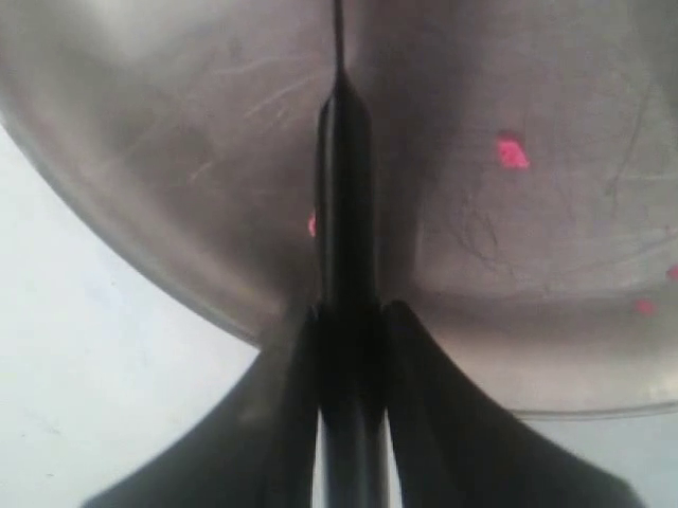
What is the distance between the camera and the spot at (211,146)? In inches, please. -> Looks like 5.0 in.
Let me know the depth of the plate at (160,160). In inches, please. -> Approximately 5.1 in.
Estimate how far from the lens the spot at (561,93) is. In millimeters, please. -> Its depth is about 114 mm.
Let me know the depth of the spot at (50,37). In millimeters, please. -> The camera is 121 mm from the spot at (50,37).
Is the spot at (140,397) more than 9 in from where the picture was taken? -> Nope.
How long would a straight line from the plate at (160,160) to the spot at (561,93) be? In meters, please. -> Approximately 0.094 m.
